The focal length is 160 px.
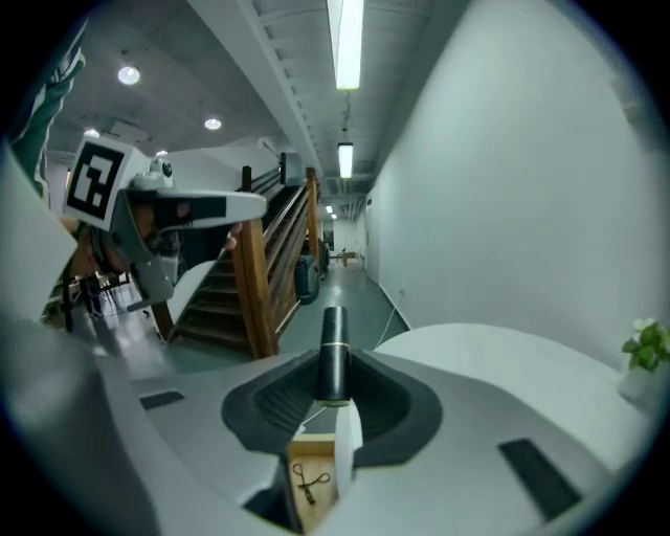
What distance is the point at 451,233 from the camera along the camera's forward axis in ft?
2.655

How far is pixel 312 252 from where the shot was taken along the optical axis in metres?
2.912

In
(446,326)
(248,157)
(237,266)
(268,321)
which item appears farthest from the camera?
(248,157)

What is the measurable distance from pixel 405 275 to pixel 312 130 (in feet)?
7.526

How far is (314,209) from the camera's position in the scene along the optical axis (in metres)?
2.723

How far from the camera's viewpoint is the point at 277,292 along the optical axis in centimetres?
156.4

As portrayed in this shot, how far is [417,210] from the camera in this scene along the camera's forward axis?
125.3 cm

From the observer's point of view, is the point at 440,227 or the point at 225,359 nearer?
the point at 440,227

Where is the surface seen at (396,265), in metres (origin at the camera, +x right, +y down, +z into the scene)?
(0.762, -0.081, 1.938)

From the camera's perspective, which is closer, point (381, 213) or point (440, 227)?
point (440, 227)

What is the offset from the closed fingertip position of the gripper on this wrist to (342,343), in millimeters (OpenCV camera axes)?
(12, 0, 3)

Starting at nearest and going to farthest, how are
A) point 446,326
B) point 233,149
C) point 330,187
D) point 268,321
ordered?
point 446,326 → point 268,321 → point 233,149 → point 330,187

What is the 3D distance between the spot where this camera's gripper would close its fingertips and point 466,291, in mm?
908

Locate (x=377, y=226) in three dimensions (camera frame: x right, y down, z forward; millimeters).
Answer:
(789, -868, 2922)

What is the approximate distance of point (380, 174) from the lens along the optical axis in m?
2.429

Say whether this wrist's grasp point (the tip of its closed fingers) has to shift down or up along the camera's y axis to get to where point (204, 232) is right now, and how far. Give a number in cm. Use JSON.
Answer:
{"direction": "up", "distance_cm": 9.6}

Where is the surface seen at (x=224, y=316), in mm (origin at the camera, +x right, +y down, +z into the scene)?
(-1189, 478, 1448)

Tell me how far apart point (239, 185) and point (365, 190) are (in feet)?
9.315

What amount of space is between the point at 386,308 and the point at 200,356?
227.9 centimetres

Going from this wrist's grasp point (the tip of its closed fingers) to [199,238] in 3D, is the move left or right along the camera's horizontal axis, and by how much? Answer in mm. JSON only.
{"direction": "left", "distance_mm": 144}

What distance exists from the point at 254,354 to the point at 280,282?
2.525 ft

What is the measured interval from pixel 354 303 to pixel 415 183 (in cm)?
178.5

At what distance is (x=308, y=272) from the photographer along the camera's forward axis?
225.1 cm

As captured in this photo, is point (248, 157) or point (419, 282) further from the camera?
point (248, 157)

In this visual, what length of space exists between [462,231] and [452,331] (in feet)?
2.125

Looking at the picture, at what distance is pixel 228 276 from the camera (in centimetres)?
178.5

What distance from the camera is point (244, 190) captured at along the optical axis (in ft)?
8.839
